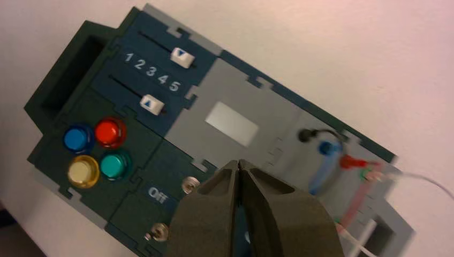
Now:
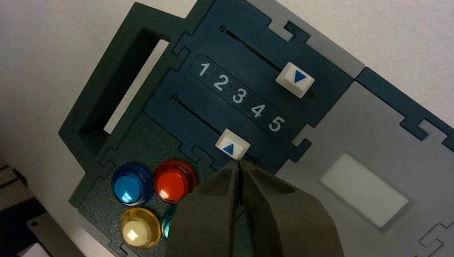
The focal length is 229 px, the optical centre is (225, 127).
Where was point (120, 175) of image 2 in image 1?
[70, 132]
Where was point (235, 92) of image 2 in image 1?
[148, 69]
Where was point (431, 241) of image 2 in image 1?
[275, 150]
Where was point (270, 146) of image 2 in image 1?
[172, 101]
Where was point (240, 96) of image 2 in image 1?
[152, 71]
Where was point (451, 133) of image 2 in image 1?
[274, 83]
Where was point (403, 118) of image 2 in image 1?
[248, 76]
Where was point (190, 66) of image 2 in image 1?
[120, 56]
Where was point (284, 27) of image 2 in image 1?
[176, 30]
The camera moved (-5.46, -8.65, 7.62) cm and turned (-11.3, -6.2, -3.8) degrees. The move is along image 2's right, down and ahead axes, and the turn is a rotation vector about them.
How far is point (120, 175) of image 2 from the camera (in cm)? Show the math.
Same point in image 1: (70, 132)
Lens distortion: small
Corrected for the turn = (70, 132) rotated by (11.3, 6.2, 3.8) degrees = (103, 78)
Parallax in y = 78 - 175 = -97 px
Pixels from centre = 78 - 127 = -49 px
Depth = (focal length * move down - pixels from centre * move ahead) / parallax = (229 * (-8.65) - (-49) * 7.62) / (-97) = (-1980.85 - (-373.38)) / (-97) = -1607.47 / (-97) = 16.6 cm
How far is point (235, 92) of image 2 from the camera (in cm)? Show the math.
Same point in image 1: (148, 69)
Lens distortion: small
Corrected for the turn = (148, 69) rotated by (11.3, 6.2, 3.8) degrees = (176, 16)
Parallax in y = 16 - 92 = -76 px
Pixels from centre = 16 - 127 = -111 px
Depth = (focal length * move down - pixels from centre * move ahead) / parallax = (229 * (-8.65) - (-111) * 7.62) / (-76) = (-1980.85 - (-845.82)) / (-76) = -1135.03 / (-76) = 14.9 cm
